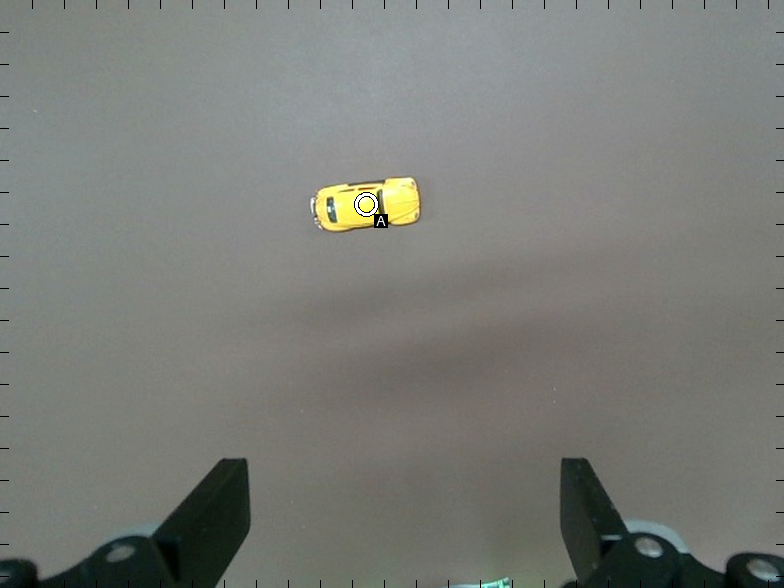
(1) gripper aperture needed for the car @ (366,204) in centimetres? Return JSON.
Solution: {"value_cm": 4}
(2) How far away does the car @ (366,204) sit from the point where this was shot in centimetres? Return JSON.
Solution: {"value_cm": 53}
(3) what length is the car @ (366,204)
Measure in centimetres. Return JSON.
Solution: {"value_cm": 11}
